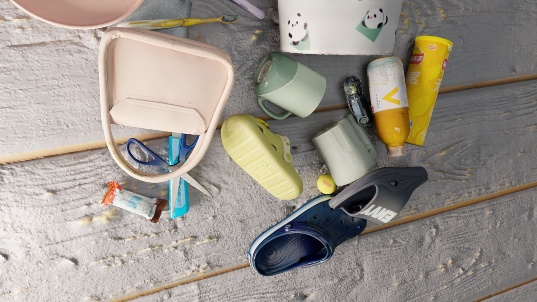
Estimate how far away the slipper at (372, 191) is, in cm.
74.1
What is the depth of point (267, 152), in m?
0.652
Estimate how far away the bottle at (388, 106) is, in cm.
74.0
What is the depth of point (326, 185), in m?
0.743
